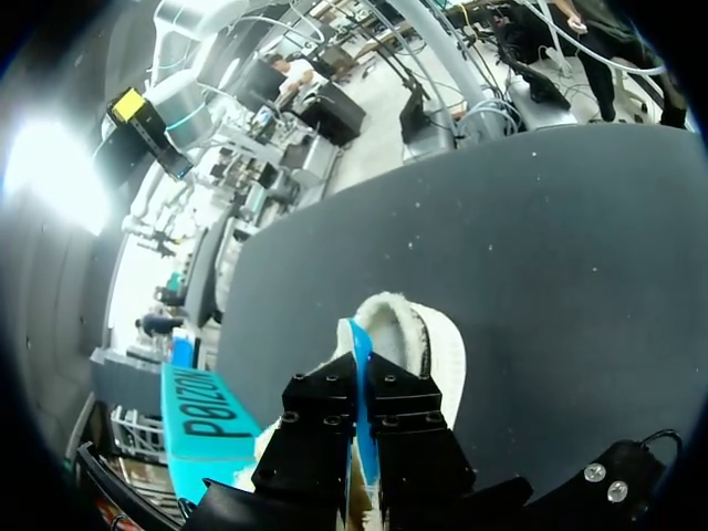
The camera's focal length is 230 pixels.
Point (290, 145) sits 6 ft from the camera.
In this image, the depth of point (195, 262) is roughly 7 ft.
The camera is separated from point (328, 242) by 1 ft.
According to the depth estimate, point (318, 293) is 1 ft from the camera.
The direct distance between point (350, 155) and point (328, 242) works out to 6 ft.
